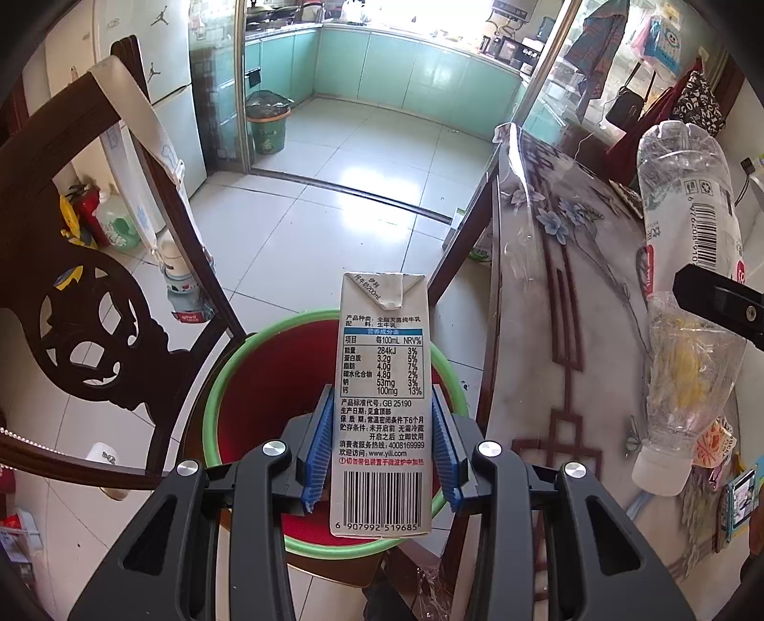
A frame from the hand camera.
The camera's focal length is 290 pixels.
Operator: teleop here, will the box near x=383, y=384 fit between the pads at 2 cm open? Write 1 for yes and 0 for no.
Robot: 0
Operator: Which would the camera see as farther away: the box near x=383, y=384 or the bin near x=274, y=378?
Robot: the bin
